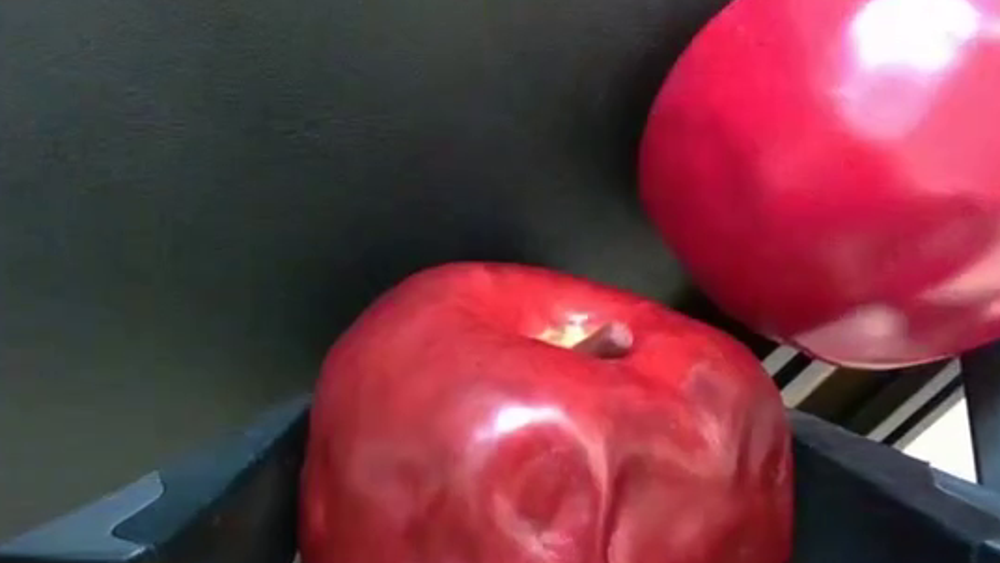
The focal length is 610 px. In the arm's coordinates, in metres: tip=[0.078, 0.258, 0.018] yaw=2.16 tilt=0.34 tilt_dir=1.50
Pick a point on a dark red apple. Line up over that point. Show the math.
Dark red apple: pixel (543, 465)
Where the gripper would land: (542, 431)
Gap right in the picture: about -0.012 m
Gap up in the picture: about 0.025 m (as if seen from straight overhead; perspective puts the point's pixel below the landing spot)
Picture right, in the arm's axes = (cos(yaw), sin(yaw)) = (cos(2.16), sin(2.16)) = (-0.556, 0.831)
Picture up, in the arm's axes = (-sin(yaw), cos(yaw)) = (-0.831, -0.556)
Move = gap right * picture right + gap up * picture up = -0.012 * (-0.556, 0.831) + 0.025 * (-0.831, -0.556) = (-0.014, -0.024) m
Target = tip + move = (0.078, 0.258) + (-0.014, -0.024) = (0.064, 0.234) m
Length of the move = sqrt((-0.014)^2 + (-0.024)^2) = 0.028 m
Already lined up (within 0.02 m)? 0.028 >= 0.02, so no
